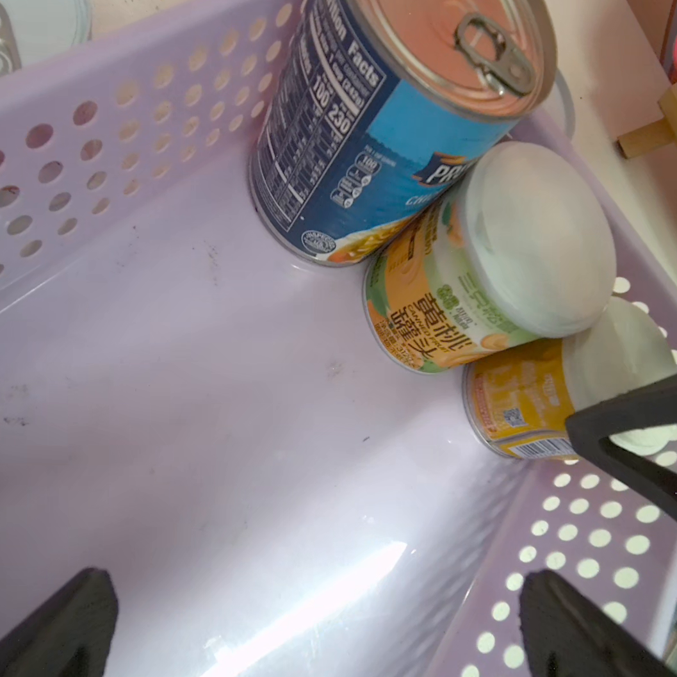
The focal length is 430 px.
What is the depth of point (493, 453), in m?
0.241
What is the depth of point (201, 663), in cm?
16.4
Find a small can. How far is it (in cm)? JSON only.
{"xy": [423, 63], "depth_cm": 12.6}
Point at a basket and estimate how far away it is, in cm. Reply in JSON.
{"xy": [0, 401], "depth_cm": 15.8}
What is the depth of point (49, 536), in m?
0.155
